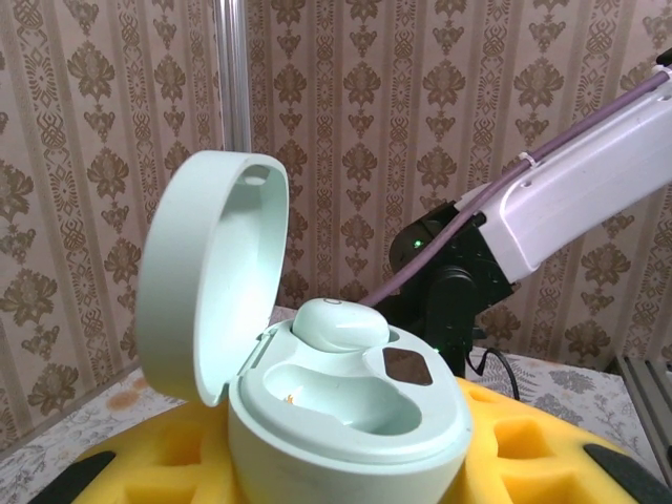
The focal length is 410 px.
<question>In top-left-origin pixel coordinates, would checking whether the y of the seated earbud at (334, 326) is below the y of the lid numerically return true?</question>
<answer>No.</answer>
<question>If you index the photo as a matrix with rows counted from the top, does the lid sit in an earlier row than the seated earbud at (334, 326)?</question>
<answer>Yes.</answer>
